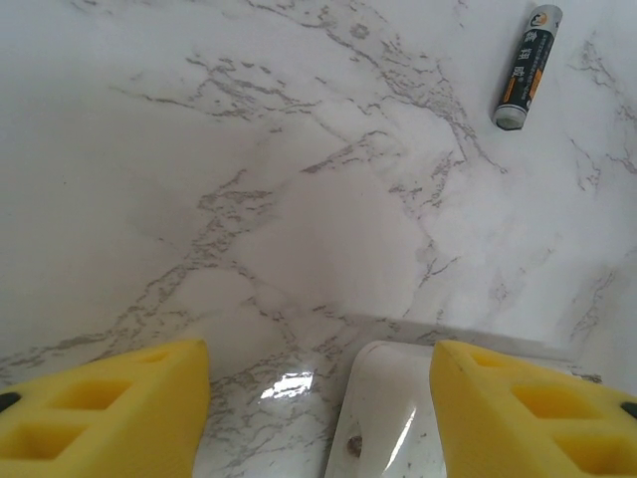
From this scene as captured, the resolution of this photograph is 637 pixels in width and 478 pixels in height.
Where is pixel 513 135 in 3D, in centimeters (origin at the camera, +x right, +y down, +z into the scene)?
(7.0, -3.6, 13.7)

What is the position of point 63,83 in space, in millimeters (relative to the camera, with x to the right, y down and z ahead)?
(-49, -30, 74)

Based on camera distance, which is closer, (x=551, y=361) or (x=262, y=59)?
(x=262, y=59)

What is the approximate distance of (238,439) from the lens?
9.8cm

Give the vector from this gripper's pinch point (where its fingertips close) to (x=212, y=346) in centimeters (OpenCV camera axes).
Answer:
(-2.6, -0.4, -0.2)

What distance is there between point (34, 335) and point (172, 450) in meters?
0.035

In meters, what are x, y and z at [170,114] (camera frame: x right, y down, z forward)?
(-0.032, -0.027, 0.084)

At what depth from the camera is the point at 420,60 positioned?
0.115 metres

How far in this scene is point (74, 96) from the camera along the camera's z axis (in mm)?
75

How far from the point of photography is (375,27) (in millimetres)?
106

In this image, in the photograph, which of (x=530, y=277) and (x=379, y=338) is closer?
(x=379, y=338)

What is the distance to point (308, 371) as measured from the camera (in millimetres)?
106

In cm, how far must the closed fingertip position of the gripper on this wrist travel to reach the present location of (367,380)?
2.0

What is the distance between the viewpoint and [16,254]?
73 mm

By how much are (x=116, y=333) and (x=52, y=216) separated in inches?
1.07

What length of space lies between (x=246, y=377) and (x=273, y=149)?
0.187 feet

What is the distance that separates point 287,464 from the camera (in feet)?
0.346

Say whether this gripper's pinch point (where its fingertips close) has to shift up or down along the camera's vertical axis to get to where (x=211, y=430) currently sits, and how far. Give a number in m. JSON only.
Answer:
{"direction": "down", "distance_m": 0.017}

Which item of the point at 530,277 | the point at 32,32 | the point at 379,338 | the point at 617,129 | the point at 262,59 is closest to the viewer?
the point at 32,32

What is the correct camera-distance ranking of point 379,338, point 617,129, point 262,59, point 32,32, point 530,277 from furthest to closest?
point 617,129, point 530,277, point 379,338, point 262,59, point 32,32

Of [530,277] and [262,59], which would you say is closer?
[262,59]

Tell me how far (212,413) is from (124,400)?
0.115 ft

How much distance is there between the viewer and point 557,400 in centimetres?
6.9

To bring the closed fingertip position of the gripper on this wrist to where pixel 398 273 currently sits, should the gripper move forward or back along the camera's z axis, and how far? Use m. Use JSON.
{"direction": "forward", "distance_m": 0.023}

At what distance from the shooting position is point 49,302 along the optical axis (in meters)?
0.076

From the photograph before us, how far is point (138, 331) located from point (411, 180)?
84 millimetres

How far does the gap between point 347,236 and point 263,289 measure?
1.09 inches
